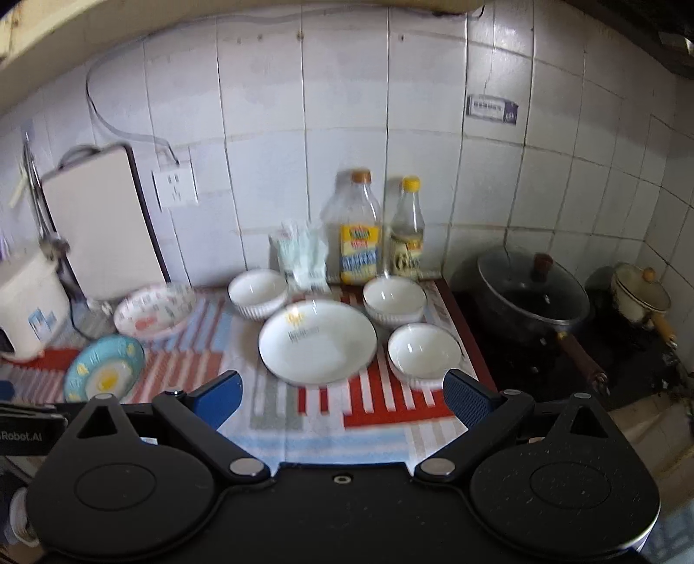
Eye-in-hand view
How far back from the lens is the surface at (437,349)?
Approximately 504 millimeters.
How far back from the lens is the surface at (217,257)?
Approximately 679 millimeters.
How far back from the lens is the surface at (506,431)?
Approximately 67 millimeters.
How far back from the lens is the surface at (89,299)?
Approximately 626 millimeters.
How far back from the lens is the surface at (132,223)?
Approximately 577 millimeters.
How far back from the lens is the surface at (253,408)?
Approximately 467 millimeters.
